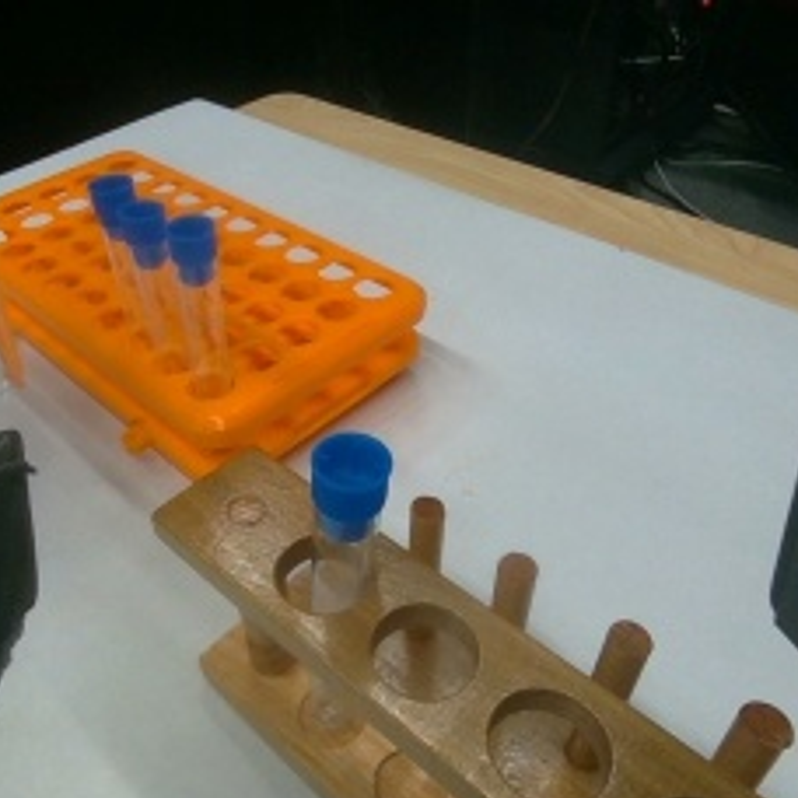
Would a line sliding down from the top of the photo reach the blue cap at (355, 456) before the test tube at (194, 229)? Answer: no
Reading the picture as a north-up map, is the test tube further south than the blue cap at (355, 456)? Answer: no
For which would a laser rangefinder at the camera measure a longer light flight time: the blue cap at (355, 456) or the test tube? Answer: the test tube
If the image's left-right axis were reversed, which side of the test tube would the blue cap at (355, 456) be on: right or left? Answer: left
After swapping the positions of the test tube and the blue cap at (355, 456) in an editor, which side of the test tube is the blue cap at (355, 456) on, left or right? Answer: left
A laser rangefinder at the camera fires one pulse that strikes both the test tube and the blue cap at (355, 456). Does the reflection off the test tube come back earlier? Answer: no
